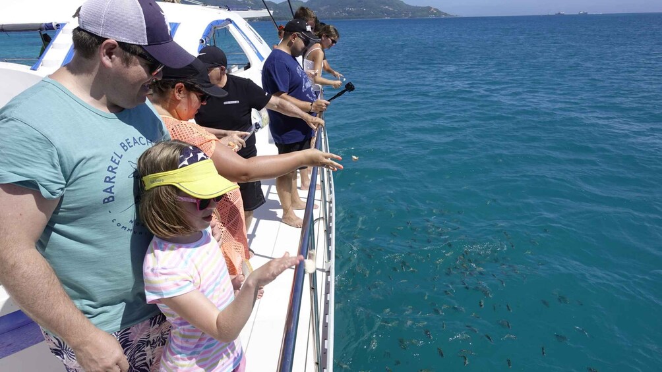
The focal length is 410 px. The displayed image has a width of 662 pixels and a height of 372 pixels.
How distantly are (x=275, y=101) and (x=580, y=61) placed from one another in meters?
32.9

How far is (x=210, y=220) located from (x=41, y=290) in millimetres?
605

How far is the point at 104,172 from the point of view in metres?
1.49

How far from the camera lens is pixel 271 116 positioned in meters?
4.50

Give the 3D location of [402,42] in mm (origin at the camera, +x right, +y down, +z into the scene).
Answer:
(8934, -17949, 51062)

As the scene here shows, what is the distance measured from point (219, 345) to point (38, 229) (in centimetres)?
88

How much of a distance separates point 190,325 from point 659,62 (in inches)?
1411

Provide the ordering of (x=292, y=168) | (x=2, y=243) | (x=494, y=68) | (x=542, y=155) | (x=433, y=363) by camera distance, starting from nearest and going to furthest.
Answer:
(x=2, y=243)
(x=292, y=168)
(x=433, y=363)
(x=542, y=155)
(x=494, y=68)

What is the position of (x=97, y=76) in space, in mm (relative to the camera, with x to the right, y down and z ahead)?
(-857, -402, 1500)

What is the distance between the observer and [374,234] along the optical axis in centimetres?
768

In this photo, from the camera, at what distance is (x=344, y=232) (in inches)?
305

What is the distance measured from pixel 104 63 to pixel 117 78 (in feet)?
0.21

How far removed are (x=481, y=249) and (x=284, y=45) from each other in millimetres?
4994

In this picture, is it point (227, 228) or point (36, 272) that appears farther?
point (227, 228)

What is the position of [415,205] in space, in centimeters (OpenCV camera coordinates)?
(185, 42, 898)

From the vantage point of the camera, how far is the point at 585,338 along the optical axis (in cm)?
544

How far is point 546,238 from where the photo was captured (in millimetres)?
7609

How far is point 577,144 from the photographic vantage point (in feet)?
40.0

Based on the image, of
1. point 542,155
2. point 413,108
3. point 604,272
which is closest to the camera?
point 604,272

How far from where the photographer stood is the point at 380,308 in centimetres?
570

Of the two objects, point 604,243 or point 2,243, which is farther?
point 604,243

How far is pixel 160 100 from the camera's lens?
2.33m

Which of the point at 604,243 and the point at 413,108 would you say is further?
the point at 413,108
